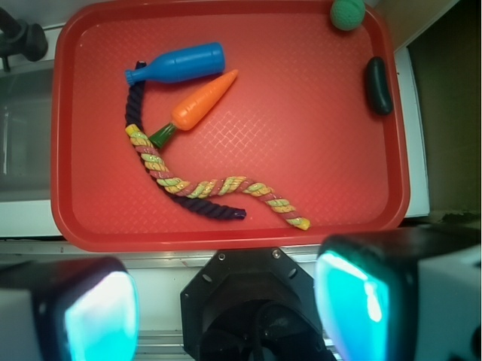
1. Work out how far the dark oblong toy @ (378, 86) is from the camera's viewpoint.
10.8 inches or so.
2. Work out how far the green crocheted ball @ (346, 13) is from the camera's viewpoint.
10.5 inches or so.
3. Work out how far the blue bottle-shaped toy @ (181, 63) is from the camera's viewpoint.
10.3 inches or so.
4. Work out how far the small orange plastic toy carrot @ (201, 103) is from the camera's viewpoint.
10.6 inches or so.
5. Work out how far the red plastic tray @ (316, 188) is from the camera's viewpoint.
11.1 inches or so.
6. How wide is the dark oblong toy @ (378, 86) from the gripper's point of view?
Close to 1.0 inches.
